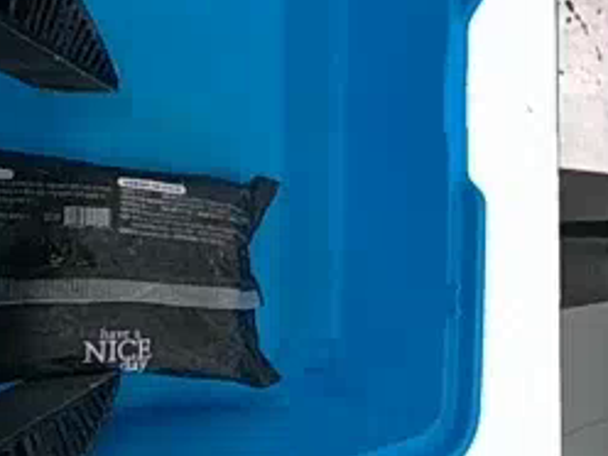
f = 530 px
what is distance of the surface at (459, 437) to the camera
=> The surface at (459, 437) sits about 22.5 centimeters away.
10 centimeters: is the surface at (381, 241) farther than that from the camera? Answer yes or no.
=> yes
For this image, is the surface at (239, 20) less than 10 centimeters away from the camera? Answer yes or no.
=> no
